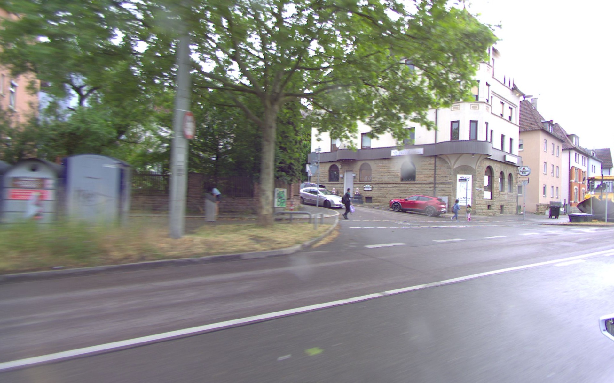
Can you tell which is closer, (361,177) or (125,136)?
(125,136)

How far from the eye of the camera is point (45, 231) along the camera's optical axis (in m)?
5.48

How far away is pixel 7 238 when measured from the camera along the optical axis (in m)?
5.40

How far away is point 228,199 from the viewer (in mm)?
15962

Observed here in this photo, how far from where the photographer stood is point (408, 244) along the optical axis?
29.6 ft

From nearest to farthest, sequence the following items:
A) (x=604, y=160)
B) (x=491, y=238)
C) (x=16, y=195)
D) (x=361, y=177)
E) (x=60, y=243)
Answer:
1. (x=60, y=243)
2. (x=16, y=195)
3. (x=491, y=238)
4. (x=361, y=177)
5. (x=604, y=160)

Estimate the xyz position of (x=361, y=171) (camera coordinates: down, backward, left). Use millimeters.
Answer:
(-2402, -34800, -5788)

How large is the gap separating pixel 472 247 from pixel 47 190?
419 inches

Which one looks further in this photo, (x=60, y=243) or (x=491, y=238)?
(x=491, y=238)

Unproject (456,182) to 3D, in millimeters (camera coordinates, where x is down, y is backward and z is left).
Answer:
(-967, -27151, -12698)

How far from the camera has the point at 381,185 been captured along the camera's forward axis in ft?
102

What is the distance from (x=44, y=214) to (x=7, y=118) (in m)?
10.1

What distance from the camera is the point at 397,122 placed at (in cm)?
1164

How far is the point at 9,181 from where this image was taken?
21.2 feet

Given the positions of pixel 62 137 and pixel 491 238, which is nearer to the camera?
pixel 491 238

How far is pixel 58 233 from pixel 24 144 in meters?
10.0

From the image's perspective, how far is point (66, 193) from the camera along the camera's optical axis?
22.0ft

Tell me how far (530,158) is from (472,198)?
1868cm

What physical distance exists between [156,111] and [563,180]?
59539mm

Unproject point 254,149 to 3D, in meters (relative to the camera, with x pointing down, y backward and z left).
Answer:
(-2.39, -17.64, 3.08)

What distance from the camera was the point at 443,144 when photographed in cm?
2670

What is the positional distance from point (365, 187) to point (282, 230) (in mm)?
23921

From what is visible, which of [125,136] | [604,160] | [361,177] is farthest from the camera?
[604,160]
